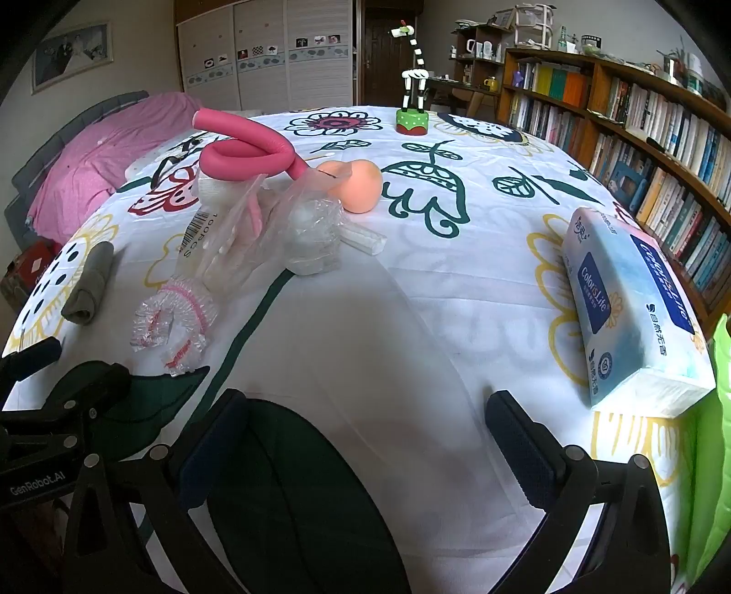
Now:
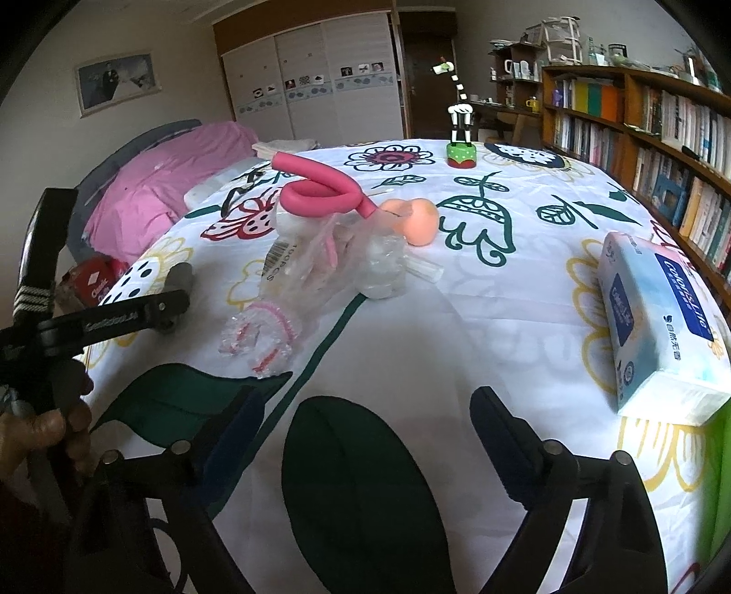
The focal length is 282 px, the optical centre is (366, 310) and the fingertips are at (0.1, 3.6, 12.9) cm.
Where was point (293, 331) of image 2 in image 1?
[207, 317]
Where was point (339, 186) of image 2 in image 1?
[267, 145]
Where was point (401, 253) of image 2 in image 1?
[335, 220]
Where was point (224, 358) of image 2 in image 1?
[136, 353]
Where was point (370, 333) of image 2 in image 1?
[297, 317]
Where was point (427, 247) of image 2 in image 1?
[368, 215]
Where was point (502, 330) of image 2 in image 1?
[457, 312]
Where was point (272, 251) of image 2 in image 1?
[192, 223]
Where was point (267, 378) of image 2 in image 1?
[182, 375]
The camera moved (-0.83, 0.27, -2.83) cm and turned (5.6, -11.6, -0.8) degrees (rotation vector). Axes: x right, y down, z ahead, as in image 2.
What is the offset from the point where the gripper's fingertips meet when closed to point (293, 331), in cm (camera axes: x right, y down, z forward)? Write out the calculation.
In image 1: (207, 317)
Lens distortion: too large to triangulate
Estimated depth ≈ 16.3 cm
Right of the camera = (x − centre x) × depth / focal length = (293 − 366) × 16.3 / 282 = -4.2 cm
Down from the camera = (y − centre y) × depth / focal length = (331 − 310) × 16.3 / 282 = 1.2 cm
Offset = (right, down, depth) − fingertips = (-4.2, 1.2, 16.3) − (0.1, 3.6, 12.9) = (-4.3, -2.4, 3.4) cm
Would the fingertips close on that exact spot? no
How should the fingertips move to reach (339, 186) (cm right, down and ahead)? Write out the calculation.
In image 1: (267, 145)
Lens distortion: too large to triangulate
Estimated depth ≈ 19.8 cm
Right of the camera ≈ -2.0 cm
Down from the camera ≈ -9.3 cm
Offset = (right, down, depth) − fingertips = (-2.0, -9.3, 19.8) − (0.1, 3.6, 12.9) = (-2.1, -12.9, 6.9) cm
Would the fingertips close on that exact spot? no
